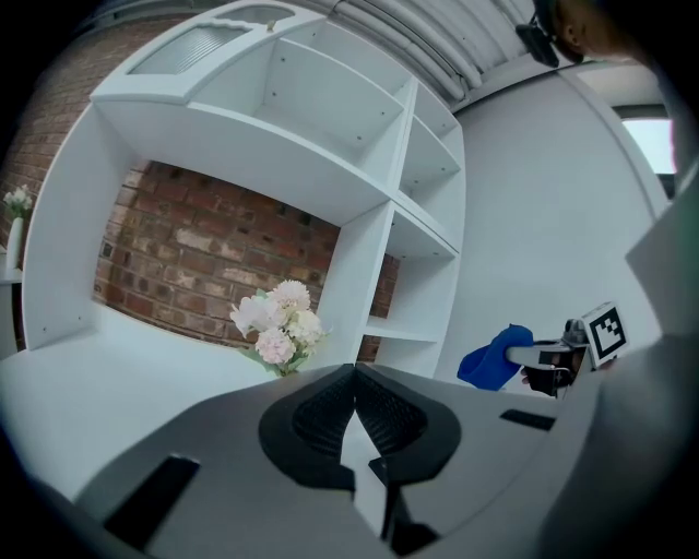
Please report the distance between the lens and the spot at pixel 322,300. I'd estimate 0.48 metres.
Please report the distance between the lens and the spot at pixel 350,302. I'd estimate 0.34 metres.
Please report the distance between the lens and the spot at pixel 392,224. I'd estimate 0.37 metres.
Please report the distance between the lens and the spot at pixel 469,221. I'd estimate 0.78 metres.
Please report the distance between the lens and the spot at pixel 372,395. I'd estimate 0.08 metres.
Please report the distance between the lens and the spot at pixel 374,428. I'd estimate 0.08 metres.
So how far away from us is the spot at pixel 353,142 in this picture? It's 0.49 metres away.
